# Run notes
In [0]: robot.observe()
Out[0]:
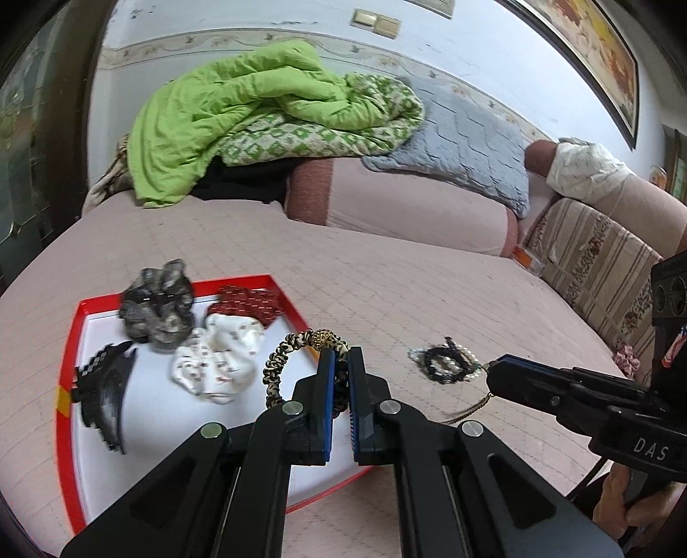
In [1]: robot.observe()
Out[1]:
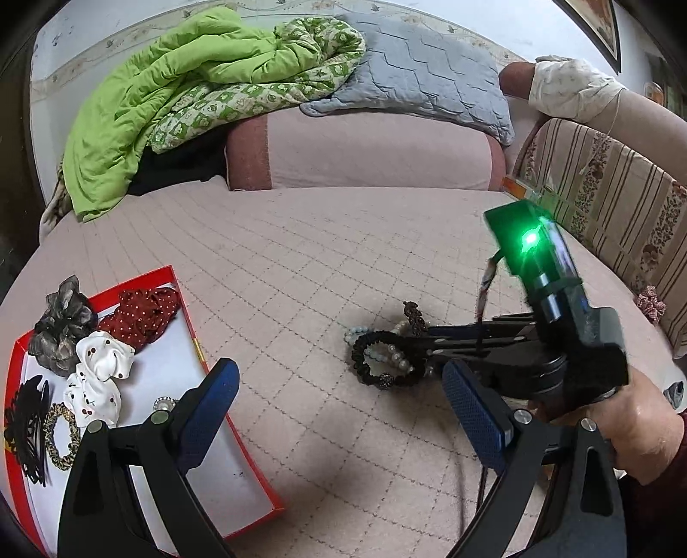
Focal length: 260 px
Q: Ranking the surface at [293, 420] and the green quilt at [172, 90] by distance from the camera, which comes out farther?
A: The green quilt at [172, 90]
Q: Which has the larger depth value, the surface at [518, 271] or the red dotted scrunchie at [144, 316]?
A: The red dotted scrunchie at [144, 316]
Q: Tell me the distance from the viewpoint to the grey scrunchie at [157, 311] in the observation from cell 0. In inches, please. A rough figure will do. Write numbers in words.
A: Eight inches
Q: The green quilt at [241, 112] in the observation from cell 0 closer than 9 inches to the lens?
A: No
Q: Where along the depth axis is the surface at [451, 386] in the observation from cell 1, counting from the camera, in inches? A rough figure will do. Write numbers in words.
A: Four inches
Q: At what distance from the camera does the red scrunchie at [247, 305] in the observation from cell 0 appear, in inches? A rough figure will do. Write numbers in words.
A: Ten inches
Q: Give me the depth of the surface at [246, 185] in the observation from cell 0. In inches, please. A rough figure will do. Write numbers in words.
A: Twenty-five inches
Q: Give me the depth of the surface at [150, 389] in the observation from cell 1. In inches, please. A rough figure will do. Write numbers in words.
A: Six inches
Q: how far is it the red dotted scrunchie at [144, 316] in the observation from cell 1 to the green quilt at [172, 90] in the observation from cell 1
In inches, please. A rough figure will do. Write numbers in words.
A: Twenty-four inches
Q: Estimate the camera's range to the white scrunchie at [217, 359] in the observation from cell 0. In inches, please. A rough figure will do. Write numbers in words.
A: Seven inches
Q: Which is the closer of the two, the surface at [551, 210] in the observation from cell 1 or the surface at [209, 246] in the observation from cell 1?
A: The surface at [209, 246] in the observation from cell 1
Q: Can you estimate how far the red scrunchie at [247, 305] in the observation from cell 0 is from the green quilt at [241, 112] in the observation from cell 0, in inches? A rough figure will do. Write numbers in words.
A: Twenty-three inches
